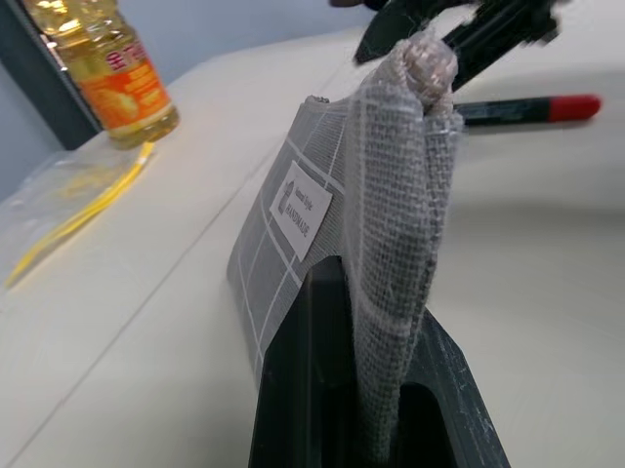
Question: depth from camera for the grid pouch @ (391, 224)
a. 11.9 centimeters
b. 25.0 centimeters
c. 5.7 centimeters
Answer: c

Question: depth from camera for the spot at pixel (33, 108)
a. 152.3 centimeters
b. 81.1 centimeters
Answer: b

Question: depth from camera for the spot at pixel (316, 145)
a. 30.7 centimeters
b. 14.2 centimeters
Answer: b

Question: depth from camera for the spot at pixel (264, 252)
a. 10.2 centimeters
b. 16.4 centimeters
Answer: b

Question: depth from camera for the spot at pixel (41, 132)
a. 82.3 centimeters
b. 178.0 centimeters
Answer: a

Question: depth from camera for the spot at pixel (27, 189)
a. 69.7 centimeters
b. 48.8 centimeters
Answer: b

